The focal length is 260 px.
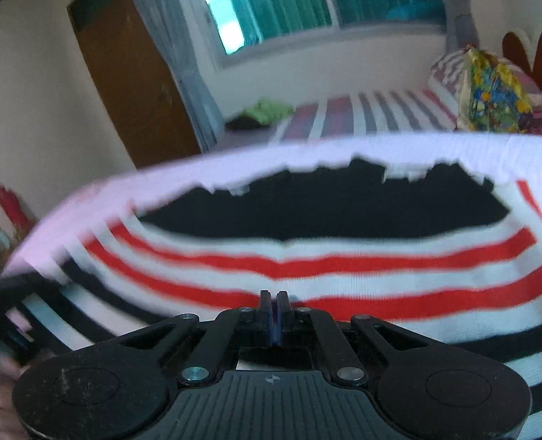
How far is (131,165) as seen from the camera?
7.444ft

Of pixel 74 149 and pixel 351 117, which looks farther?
pixel 74 149

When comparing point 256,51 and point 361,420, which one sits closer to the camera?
point 361,420

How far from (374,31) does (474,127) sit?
38.62 inches

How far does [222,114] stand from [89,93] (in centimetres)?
128.4

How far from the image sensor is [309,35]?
1.54 m

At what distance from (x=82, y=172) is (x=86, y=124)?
43.5cm

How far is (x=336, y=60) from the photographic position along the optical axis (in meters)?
1.56

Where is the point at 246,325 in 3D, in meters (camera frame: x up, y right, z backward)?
(-0.038, -0.009, -0.092)

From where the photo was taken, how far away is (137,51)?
64.11 inches

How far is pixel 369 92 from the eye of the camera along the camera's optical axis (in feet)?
5.26

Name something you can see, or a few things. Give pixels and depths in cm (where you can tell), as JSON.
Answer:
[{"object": "striped sheet", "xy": [362, 109], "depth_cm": 134.2}, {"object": "brown door", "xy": [131, 78], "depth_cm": 177.8}, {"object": "floral bed sheet", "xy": [96, 191], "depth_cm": 68.2}, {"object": "colourful pillow", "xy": [492, 92]}]

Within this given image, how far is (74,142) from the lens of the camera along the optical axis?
1.72 metres

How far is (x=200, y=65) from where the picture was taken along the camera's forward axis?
182.3 centimetres

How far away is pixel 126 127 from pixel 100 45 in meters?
0.86

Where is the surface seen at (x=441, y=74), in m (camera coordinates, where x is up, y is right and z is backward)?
(0.902, 1.025, -1.189)

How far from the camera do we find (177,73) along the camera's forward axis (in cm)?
174.6

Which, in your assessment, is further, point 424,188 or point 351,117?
point 351,117
